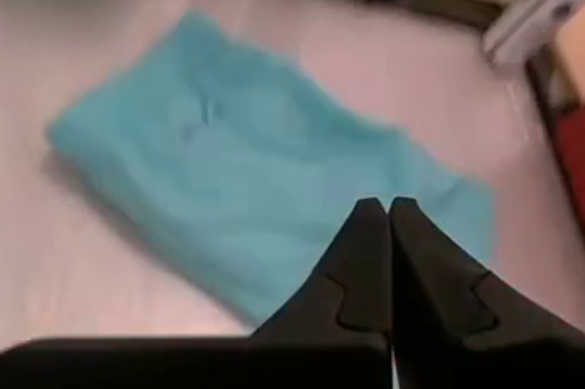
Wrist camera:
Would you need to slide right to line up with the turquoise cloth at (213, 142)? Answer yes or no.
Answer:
No.
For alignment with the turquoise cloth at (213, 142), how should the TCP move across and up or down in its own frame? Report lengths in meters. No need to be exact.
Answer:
0.13 left, 0.14 down
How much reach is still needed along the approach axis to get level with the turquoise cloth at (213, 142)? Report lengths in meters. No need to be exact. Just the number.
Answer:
0.41
